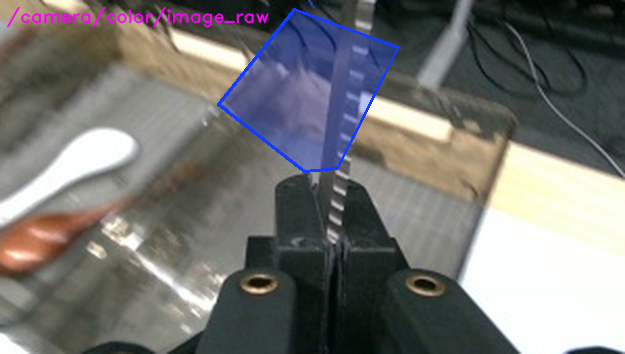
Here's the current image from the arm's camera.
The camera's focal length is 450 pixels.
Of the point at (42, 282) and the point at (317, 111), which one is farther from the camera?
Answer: The point at (317, 111), I'd say.
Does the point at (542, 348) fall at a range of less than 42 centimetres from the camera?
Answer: yes
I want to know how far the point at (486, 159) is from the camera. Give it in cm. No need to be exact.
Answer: Approximately 33 centimetres.
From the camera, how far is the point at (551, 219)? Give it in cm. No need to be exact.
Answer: Close to 36 centimetres.
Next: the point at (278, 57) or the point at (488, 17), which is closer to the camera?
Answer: The point at (278, 57) is closer.
